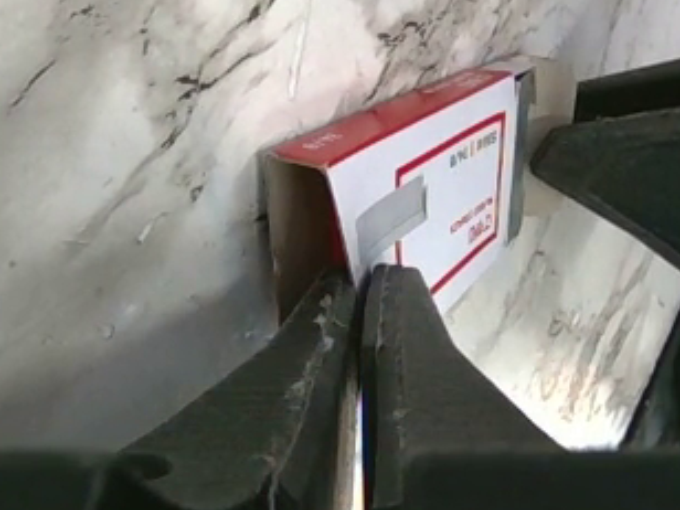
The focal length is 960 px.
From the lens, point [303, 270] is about 149 mm away.
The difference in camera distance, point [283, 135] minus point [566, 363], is -153 mm.
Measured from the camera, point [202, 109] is 126 mm away.
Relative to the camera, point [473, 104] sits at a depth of 170 mm.
